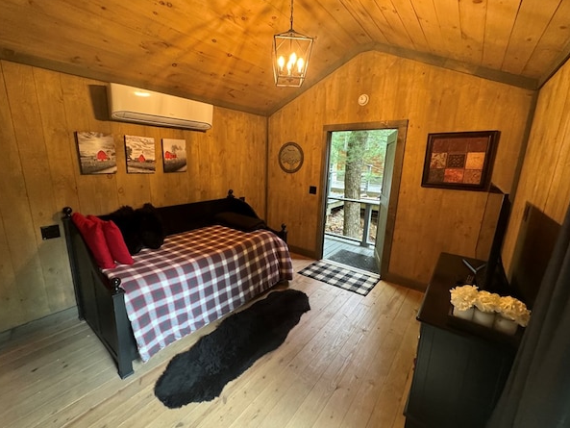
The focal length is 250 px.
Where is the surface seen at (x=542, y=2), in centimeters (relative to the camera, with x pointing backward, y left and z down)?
(-122, -122, -101)

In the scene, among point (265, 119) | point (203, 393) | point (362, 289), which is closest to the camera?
point (203, 393)

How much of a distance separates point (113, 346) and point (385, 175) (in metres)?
3.44

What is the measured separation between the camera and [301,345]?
6.99ft

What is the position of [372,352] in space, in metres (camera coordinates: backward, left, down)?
(-2.09, -0.71, 1.13)

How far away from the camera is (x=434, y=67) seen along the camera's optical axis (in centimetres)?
261

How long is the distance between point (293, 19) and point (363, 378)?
2.94 metres

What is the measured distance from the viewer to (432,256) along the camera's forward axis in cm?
293

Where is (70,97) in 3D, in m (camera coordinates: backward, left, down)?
(-2.07, 1.81, -0.98)

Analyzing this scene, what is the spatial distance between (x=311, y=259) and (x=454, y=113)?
8.28 ft

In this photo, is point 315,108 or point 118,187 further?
point 315,108

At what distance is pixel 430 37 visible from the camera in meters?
2.18

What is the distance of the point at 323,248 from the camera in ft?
13.2

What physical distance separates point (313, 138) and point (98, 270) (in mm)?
2885

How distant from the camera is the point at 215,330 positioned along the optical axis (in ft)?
7.27

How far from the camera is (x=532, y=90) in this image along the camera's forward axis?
220cm

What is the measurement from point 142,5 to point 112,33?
0.34 metres

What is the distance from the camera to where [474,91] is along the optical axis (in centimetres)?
246

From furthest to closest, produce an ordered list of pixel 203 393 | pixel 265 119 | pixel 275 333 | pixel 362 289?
pixel 265 119 → pixel 362 289 → pixel 275 333 → pixel 203 393

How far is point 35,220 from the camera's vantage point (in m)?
2.03

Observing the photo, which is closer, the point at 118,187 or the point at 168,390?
the point at 168,390

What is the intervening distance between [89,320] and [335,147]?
17.0ft

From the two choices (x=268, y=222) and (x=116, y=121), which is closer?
(x=116, y=121)
